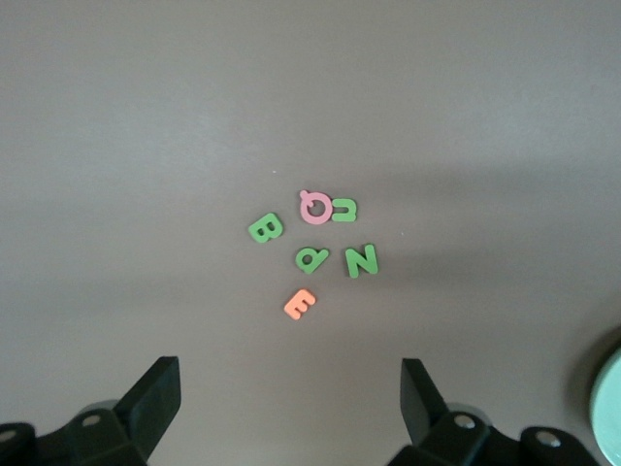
Prompt: Tell me the distance from the viewpoint to the green letters at pixel (320, 255). Answer in a sentence.
Response: The camera is 15.4 inches from the green letters at pixel (320, 255).

Prompt: Which is closer: pixel (130, 425), pixel (18, 180)? Tell me briefly.
Response: Pixel (130, 425), by the look of it.

Prompt: Work out how far pixel (456, 270) is from the camera's viewpoint. Answer in a sentence.
Response: That's 15.8 inches.

Prompt: Estimate how far from the lens pixel (550, 197) is. Answer in a sentence.
Response: Its depth is about 15.1 inches.

Prompt: depth from camera for pixel (87, 173)
Answer in a sentence.
Response: The camera is 15.2 inches from pixel (87, 173).

Prompt: How far is the green letters at pixel (320, 255) away from pixel (550, 197)? Tell me briefly.
Response: Best guess: 9.6 inches.

Prompt: 26 inches — is pixel (271, 115) closer than that to the camera?
Response: Yes.

Prompt: What depth does the camera see pixel (441, 197) at? Answer in a sentence.
Response: It's roughly 15.2 inches from the lens.

